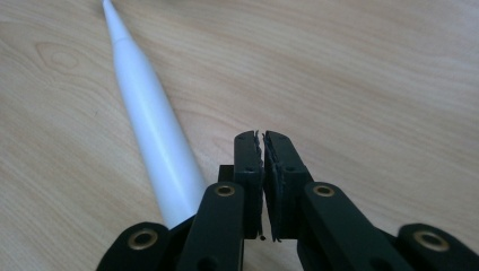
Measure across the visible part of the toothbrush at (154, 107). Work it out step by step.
Physical span ≈ 2.5 cm
Edges: (129, 117), (168, 103)
Span in pixels = √((168 − 129)² + (117 − 103)²) = 41 px
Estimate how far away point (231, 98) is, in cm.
16.0
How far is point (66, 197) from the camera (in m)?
0.136
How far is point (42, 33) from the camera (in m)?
0.195
